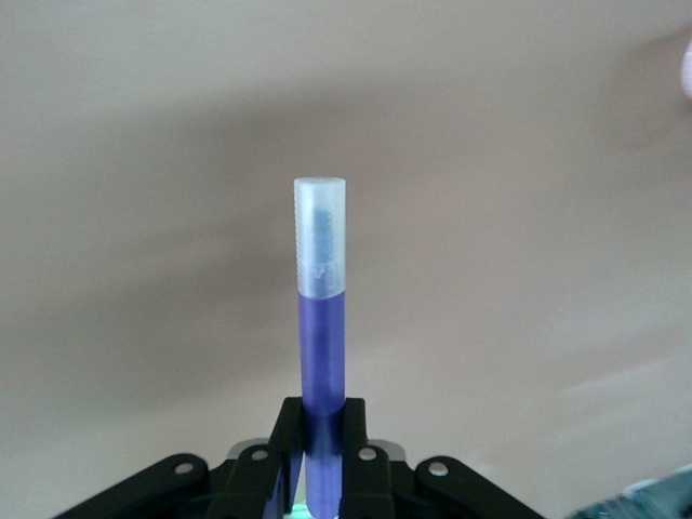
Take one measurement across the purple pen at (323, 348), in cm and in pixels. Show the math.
Actual size ≈ 1.4 cm
Endpoints: (301, 348), (343, 348)
Apparent size = 343 − 301 = 42 px
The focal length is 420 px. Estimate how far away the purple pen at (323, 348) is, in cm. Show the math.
Distance from the camera = focal length × actual size ÷ apparent size = 420 × 1.4 ÷ 42 = 14.0 cm
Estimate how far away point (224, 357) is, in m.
0.394
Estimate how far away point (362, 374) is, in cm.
44.5
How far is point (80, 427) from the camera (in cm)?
39.4
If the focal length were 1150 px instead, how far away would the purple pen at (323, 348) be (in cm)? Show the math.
Distance from the camera = focal length × actual size ÷ apparent size = 1150 × 1.4 ÷ 42 = 38.3 cm
